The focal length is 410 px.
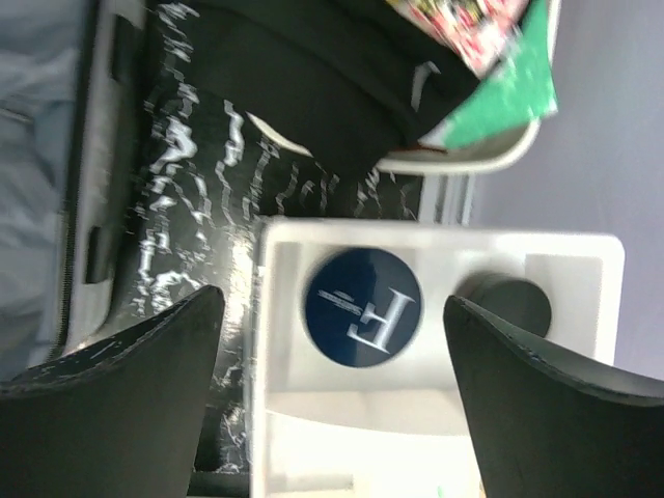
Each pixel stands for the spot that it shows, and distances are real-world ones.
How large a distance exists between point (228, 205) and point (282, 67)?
190mm

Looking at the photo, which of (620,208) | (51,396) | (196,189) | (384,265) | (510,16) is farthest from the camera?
(196,189)

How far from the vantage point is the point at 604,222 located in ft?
0.978

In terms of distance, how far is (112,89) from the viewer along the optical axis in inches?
12.44

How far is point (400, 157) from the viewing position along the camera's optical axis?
1.199ft

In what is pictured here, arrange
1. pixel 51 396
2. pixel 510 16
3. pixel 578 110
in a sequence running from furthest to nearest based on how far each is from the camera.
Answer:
pixel 578 110 > pixel 510 16 > pixel 51 396

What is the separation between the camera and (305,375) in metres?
0.235

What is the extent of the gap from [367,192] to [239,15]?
0.727 ft

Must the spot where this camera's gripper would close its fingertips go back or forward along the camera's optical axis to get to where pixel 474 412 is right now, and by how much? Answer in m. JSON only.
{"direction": "back", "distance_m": 0.031}

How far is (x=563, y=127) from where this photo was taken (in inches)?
13.85

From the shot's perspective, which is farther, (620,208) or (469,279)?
(620,208)

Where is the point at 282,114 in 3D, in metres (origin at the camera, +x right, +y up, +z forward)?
(-0.034, 0.089, 0.260)

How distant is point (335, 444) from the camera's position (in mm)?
240

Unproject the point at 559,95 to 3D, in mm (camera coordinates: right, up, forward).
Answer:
(200, 141, 361)

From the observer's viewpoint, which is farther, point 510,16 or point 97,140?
point 97,140

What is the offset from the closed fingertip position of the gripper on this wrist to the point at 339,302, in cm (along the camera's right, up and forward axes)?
(0.4, -0.6, 6.0)

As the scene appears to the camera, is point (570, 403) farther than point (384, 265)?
No

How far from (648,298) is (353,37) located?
0.835 feet

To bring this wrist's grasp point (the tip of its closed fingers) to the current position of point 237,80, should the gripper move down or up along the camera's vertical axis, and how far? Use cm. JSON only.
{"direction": "up", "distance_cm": 12.9}

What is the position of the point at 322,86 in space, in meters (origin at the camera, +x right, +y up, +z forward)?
(-0.009, 0.109, 0.265)

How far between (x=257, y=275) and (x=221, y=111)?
17.1 centimetres

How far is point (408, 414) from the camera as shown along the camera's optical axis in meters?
0.220

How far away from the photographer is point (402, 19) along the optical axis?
0.836ft

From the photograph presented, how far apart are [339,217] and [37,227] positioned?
0.927 feet

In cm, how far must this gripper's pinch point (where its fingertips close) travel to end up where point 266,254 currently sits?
6.5

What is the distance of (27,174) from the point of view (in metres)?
0.357

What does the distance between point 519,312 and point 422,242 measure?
7.7cm
